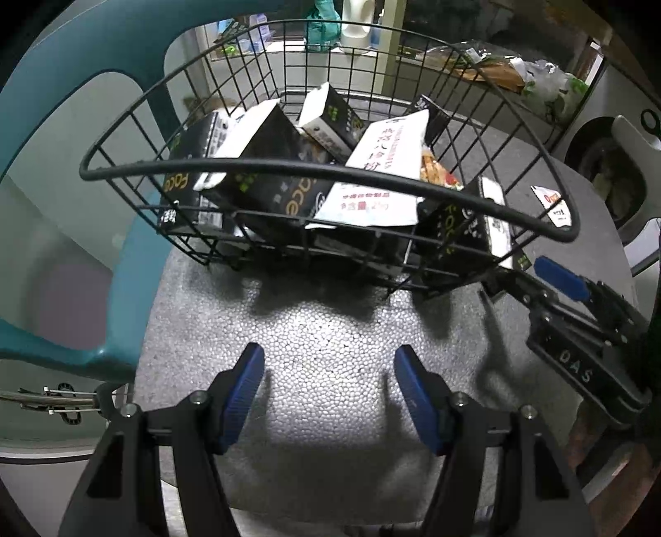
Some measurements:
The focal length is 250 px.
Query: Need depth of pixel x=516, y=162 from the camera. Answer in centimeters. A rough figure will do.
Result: 24
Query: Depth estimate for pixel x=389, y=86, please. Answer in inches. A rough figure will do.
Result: 14
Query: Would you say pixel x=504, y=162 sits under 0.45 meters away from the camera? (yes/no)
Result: yes
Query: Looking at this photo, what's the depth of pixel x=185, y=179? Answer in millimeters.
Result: 99
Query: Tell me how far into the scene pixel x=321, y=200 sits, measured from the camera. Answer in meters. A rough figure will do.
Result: 0.12
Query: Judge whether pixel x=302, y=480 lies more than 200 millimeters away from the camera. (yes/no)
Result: no
